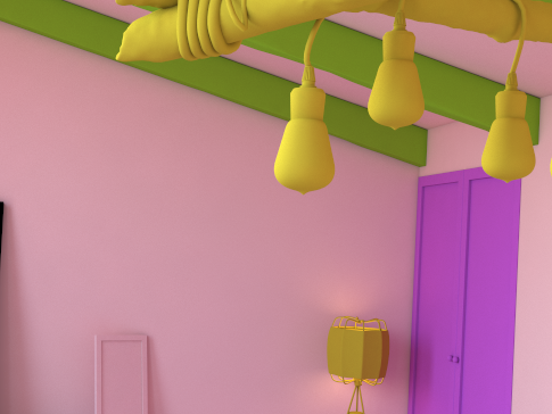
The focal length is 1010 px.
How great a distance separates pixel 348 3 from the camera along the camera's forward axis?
1587 millimetres

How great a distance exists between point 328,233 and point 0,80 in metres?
2.71

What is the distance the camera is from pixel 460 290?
7098 millimetres

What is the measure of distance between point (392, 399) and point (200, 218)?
205 centimetres

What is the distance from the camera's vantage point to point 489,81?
20.0 feet

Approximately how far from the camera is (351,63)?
591 cm

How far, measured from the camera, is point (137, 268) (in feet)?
24.4

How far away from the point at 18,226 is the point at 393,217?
2860 millimetres

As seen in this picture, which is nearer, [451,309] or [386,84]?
[386,84]

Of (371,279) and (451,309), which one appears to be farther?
(371,279)

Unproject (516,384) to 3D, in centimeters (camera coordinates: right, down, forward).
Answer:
(146, 109, 625)

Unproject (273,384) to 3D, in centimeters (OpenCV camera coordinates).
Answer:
(-2, 135, 765)

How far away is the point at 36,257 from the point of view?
7257 millimetres

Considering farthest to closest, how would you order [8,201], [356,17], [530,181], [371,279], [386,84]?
[371,279] > [8,201] > [530,181] > [356,17] > [386,84]

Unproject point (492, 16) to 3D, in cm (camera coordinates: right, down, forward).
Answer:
(41, -37, 199)

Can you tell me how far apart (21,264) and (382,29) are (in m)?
3.19

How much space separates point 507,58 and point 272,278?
2759 mm

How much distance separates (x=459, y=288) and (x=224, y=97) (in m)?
2.20

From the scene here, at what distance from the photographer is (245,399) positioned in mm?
7592

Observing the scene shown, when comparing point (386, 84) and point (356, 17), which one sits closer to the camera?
point (386, 84)

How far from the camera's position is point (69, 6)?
725 cm

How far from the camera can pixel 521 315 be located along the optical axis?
6237mm

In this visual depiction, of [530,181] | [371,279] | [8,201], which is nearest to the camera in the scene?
[530,181]
